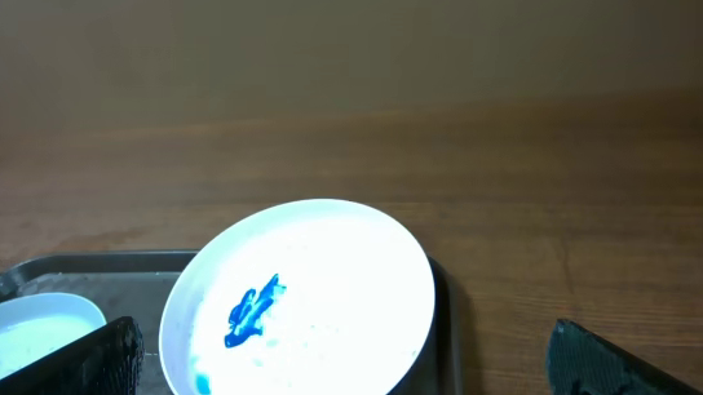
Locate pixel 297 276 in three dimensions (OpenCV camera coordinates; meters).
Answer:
(-0.040, 0.060, 0.318)

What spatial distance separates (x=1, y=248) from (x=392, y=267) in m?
0.433

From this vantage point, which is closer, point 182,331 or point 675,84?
point 182,331

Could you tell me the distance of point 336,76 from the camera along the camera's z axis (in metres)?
0.589

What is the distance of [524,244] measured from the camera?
33.8 cm

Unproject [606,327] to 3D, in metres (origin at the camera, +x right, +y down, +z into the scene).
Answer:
(0.160, 0.081, 0.266)

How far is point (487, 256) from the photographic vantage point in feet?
1.095

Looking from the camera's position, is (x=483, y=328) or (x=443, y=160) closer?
(x=483, y=328)

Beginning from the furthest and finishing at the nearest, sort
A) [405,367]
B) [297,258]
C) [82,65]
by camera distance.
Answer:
[82,65]
[297,258]
[405,367]

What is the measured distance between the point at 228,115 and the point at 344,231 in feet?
1.315

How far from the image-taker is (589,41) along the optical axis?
0.513 m

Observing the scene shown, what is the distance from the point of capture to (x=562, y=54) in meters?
0.526

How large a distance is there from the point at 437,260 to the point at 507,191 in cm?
11.5

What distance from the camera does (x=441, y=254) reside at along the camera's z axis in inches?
13.50

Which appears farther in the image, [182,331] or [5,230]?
[5,230]

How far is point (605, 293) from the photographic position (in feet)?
0.944

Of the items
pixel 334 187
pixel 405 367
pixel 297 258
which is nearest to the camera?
pixel 405 367

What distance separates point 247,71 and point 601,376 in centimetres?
60.4

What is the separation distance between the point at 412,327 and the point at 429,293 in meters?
0.023

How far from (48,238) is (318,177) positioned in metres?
0.302

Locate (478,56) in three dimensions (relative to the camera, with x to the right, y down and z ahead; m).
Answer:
(0.166, -0.185, 0.544)

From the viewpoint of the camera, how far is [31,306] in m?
0.330

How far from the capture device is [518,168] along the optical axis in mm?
429
